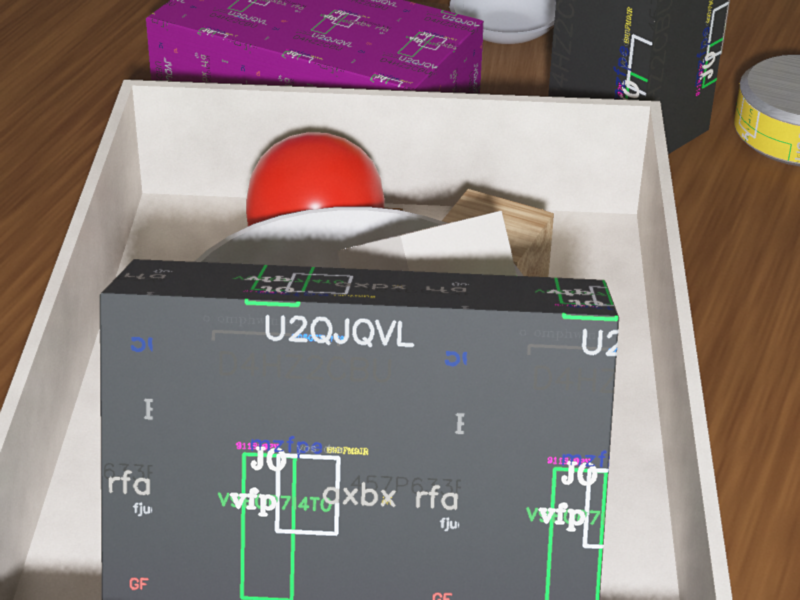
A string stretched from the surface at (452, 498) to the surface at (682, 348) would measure 16.3 centimeters.
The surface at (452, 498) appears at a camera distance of 63.1 centimeters.
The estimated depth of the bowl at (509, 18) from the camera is 114.0 centimeters.
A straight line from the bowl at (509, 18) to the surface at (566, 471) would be 57.5 centimeters long.
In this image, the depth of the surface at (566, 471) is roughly 62.7 centimeters.
